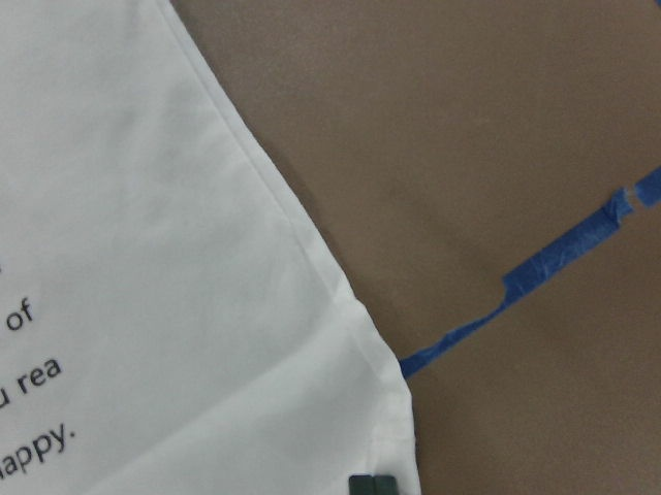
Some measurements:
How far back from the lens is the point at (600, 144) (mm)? It's 178 mm away.
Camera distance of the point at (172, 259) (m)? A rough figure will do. Depth: 0.18 m.
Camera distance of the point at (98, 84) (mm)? The point at (98, 84) sits about 187 mm away.
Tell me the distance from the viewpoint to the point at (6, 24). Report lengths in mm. Depth: 193 mm.
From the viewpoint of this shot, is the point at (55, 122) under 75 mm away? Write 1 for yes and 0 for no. 0
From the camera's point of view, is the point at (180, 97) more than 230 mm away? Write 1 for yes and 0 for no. 0
